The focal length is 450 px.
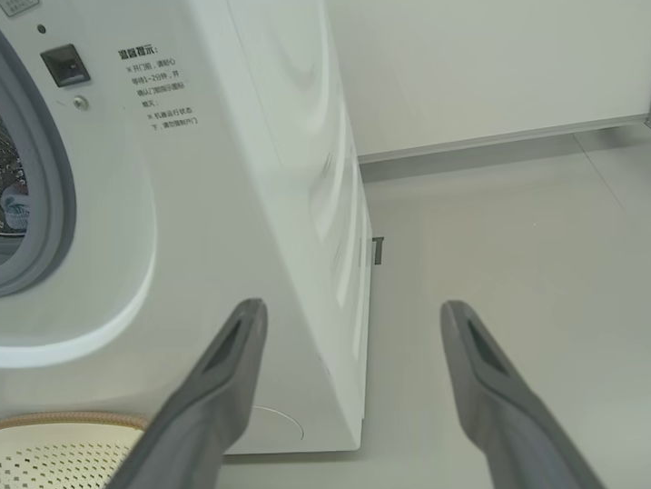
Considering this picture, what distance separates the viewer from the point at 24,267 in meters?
0.39

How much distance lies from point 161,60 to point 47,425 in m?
0.44

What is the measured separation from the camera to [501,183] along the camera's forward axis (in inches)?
38.37

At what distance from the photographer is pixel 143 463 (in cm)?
6.6

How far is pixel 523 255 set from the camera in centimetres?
76.1

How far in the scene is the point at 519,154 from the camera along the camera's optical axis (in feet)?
3.46

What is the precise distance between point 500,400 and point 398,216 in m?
0.90

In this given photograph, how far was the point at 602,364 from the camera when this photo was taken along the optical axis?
54.9 centimetres

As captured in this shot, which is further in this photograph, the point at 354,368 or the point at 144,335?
the point at 354,368

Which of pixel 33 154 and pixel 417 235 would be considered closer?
pixel 33 154

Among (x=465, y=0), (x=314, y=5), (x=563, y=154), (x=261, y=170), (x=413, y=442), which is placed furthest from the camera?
(x=563, y=154)

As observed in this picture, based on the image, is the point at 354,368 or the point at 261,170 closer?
the point at 261,170

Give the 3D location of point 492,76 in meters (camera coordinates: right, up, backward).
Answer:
(0.305, 0.306, -0.860)

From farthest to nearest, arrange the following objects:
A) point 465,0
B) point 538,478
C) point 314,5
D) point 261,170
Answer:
point 465,0 > point 314,5 > point 261,170 > point 538,478

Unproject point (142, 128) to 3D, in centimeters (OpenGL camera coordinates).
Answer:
(-11.4, 7.1, -28.9)

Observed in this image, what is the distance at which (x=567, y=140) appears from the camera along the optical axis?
105.2 centimetres

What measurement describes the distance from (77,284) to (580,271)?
2.266ft

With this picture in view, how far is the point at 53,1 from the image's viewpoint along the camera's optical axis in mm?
271

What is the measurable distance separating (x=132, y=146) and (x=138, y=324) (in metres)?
0.16

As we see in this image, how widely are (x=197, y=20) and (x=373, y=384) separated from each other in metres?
0.49

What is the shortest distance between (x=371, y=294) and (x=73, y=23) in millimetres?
587

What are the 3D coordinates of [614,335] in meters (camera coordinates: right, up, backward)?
(0.389, -0.122, -0.580)

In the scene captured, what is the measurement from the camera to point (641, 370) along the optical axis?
0.53 meters
